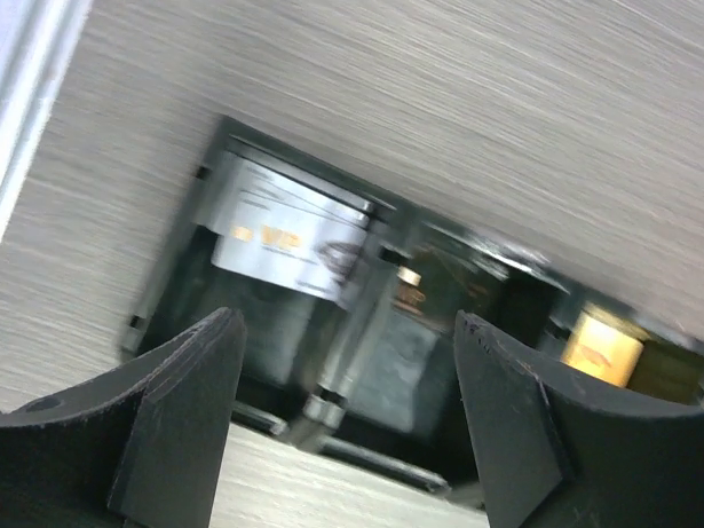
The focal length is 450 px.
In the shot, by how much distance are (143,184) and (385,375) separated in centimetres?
22.4

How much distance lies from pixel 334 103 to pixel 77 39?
0.18m

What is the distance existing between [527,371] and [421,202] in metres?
0.26

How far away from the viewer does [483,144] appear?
0.35 m

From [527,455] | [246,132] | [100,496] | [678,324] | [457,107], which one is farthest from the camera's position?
[678,324]

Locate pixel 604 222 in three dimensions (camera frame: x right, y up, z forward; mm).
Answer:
(209, 34, 365)

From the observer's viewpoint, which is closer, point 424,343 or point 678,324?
point 424,343

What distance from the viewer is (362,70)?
13.12 inches

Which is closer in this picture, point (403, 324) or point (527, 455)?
point (527, 455)

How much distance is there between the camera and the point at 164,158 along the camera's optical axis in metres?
0.32

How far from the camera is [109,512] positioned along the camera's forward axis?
0.227 ft

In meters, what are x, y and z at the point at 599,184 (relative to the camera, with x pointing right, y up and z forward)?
(0.203, 0.065, 0.363)

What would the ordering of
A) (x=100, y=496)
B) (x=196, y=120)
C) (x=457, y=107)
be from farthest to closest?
(x=457, y=107)
(x=196, y=120)
(x=100, y=496)

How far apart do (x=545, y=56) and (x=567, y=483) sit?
36.6 cm

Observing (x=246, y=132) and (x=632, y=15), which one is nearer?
(x=246, y=132)

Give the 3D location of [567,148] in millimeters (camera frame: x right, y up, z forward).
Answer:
(173, 93, 358)

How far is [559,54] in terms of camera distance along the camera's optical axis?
354 millimetres

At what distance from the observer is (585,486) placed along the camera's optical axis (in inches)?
2.58

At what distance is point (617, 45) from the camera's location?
1.182 ft

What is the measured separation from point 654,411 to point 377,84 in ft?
1.03

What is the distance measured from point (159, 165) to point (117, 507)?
28.7cm

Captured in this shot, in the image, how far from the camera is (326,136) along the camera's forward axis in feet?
1.09

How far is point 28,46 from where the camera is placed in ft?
0.99
